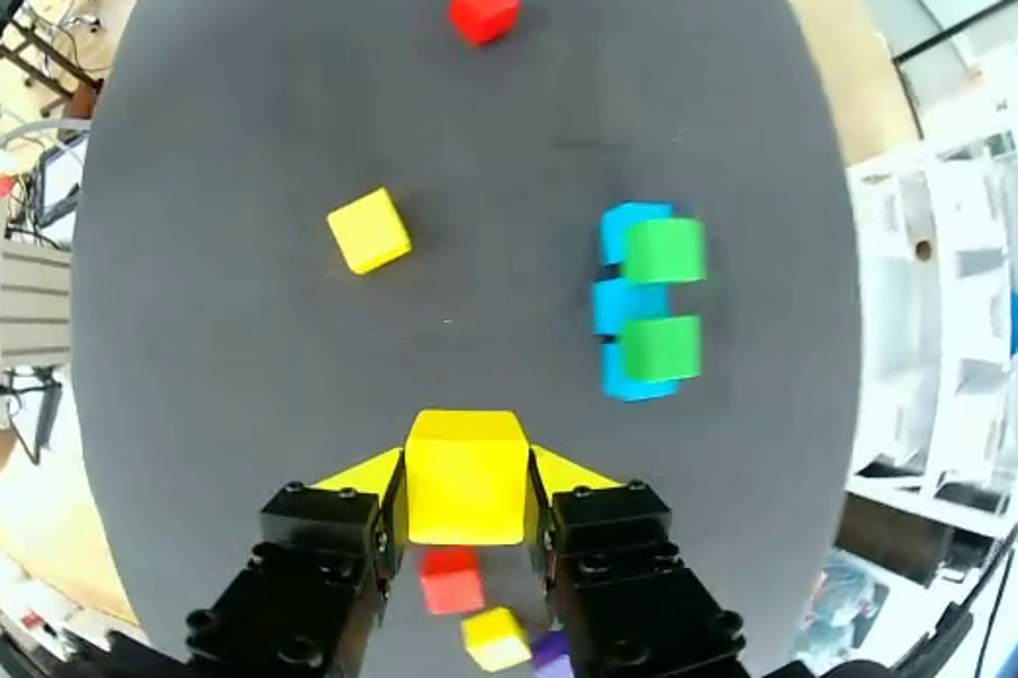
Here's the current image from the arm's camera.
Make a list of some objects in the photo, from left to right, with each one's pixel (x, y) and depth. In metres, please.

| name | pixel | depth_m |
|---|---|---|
| red cube | [451, 584] | 0.188 |
| blue cube | [614, 223] | 0.220 |
| blue cube | [618, 301] | 0.209 |
| blue cube | [618, 386] | 0.218 |
| green cube | [653, 350] | 0.177 |
| green cube | [657, 250] | 0.178 |

